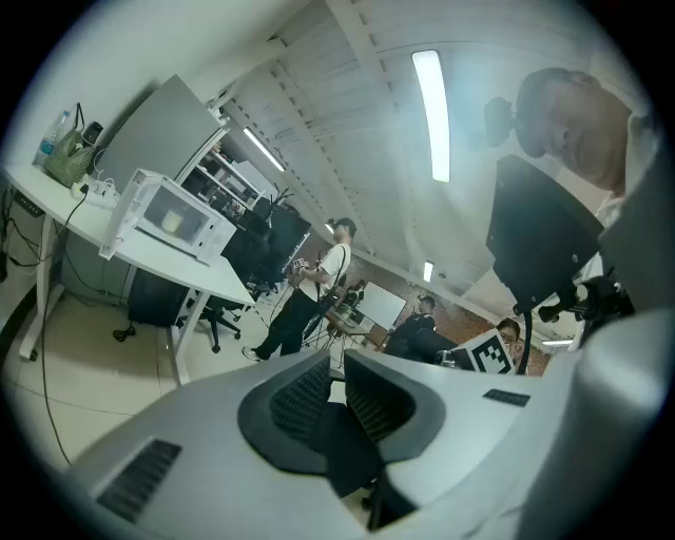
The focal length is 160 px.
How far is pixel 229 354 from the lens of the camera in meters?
1.184

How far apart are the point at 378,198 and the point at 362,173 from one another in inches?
25.59

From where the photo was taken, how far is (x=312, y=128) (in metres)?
2.126

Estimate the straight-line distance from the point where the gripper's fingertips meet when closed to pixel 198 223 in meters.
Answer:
0.958

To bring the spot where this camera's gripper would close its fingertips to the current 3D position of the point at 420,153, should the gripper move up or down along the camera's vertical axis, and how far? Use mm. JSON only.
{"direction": "up", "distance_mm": 1501}

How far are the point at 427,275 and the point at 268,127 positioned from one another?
5.056 meters

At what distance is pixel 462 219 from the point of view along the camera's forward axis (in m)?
2.106

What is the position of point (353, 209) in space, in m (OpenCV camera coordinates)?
(0.399, -1.527, 3.963)

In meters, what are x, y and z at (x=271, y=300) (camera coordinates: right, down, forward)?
(-1.467, 0.703, 3.304)

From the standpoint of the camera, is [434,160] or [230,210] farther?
[230,210]

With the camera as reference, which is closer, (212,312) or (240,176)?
(212,312)

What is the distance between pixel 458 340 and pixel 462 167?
426.8 cm

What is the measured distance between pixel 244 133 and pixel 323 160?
2.165 m

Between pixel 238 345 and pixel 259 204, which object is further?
pixel 259 204

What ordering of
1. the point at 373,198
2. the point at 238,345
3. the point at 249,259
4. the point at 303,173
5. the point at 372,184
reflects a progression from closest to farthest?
the point at 249,259, the point at 238,345, the point at 372,184, the point at 373,198, the point at 303,173

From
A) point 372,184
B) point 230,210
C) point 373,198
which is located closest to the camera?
point 230,210

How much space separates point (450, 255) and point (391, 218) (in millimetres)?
1589

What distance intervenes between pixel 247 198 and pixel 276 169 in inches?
47.76

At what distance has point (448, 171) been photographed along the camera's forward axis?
120.8cm

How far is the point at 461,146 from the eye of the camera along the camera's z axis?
3.905 feet

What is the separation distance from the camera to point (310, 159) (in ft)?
9.769

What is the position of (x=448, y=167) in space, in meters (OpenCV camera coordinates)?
(1.037, -0.952, 1.169)

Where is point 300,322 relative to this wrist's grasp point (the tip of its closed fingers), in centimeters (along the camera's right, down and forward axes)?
(-35.1, 43.1, 124.8)

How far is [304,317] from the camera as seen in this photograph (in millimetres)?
1359

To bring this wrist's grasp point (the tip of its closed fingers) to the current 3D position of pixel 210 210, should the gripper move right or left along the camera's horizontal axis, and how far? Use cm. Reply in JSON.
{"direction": "left", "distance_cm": 64.1}

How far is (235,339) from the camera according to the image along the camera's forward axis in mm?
1441

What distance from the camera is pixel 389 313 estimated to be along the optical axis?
13.802ft
